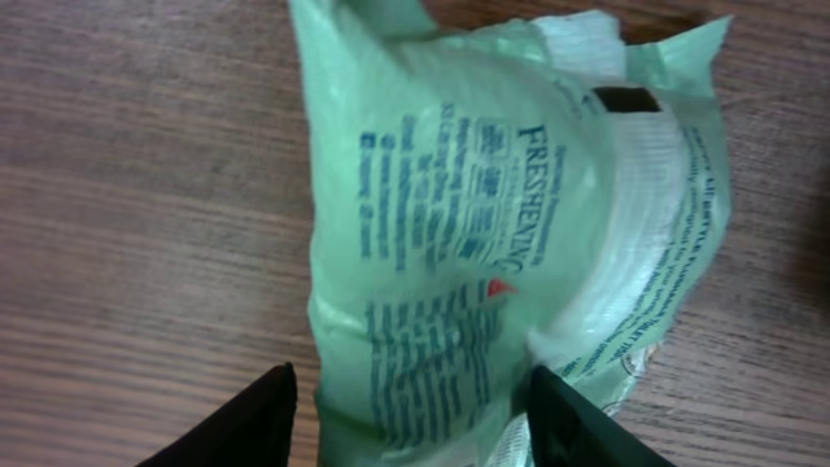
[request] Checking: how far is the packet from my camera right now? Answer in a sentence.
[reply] Its depth is about 70 mm.
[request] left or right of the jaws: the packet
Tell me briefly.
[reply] Right!
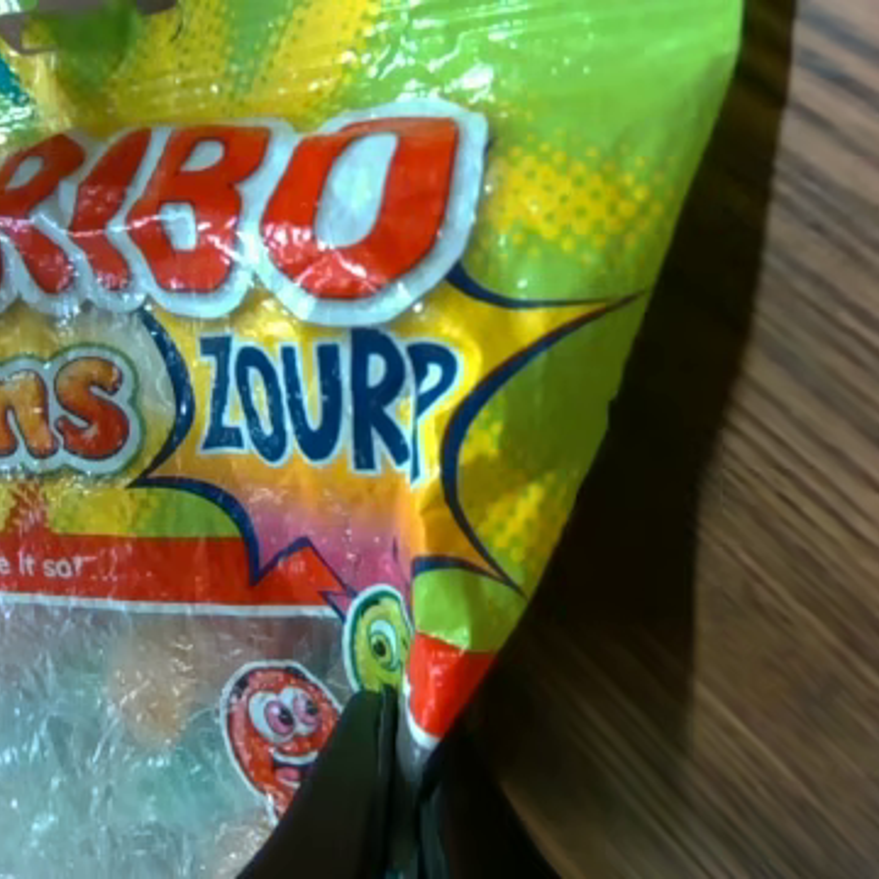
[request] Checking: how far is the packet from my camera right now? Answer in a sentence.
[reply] Its depth is about 90 mm.
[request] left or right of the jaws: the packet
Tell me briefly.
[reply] Left!
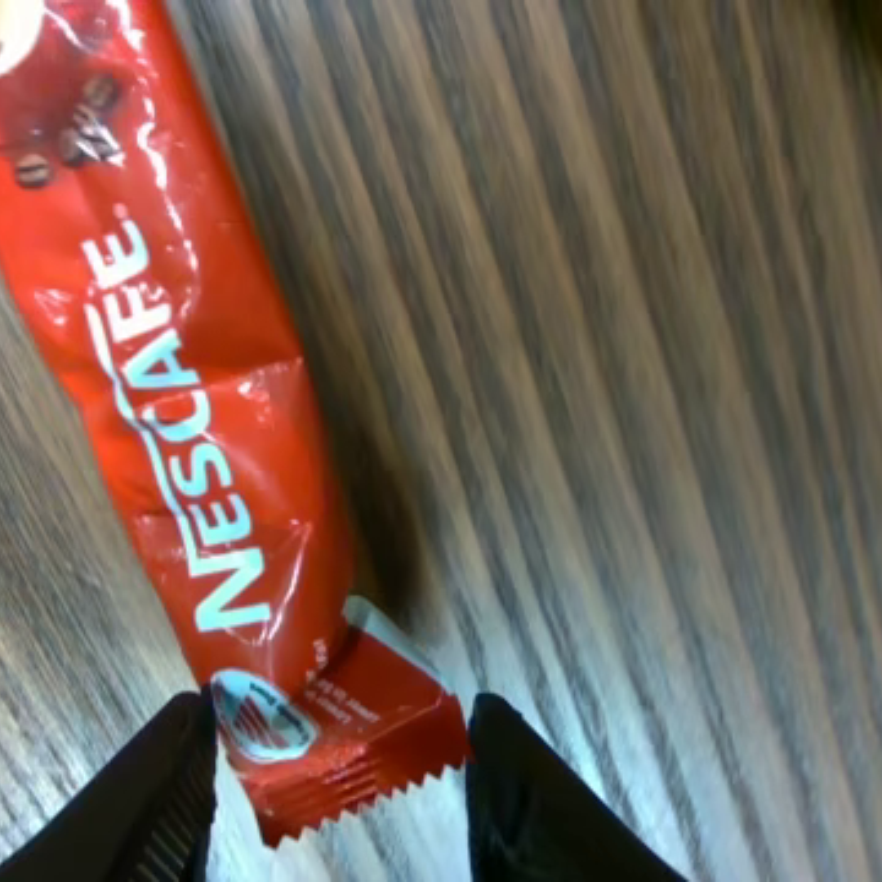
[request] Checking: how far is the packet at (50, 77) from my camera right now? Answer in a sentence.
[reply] Its depth is about 77 mm.
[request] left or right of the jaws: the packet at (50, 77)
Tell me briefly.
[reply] Left!
